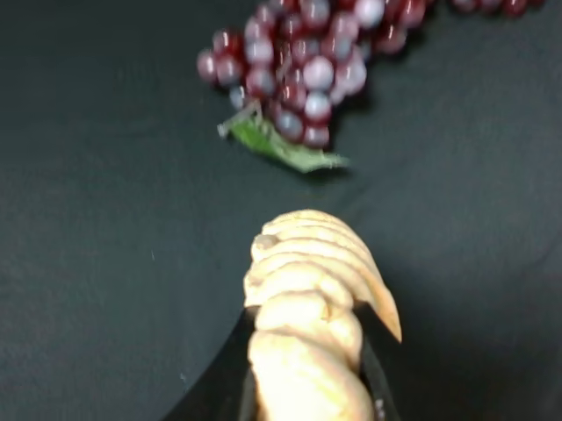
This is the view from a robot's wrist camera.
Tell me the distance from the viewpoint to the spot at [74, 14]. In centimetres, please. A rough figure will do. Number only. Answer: 35
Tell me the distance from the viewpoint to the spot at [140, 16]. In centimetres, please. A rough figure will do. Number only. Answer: 36
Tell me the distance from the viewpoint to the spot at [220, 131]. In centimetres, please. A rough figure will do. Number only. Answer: 35
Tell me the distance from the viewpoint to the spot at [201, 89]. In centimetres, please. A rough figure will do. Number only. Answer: 36
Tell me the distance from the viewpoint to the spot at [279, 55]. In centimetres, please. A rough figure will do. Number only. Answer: 33
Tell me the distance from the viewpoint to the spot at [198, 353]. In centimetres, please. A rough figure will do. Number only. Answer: 32
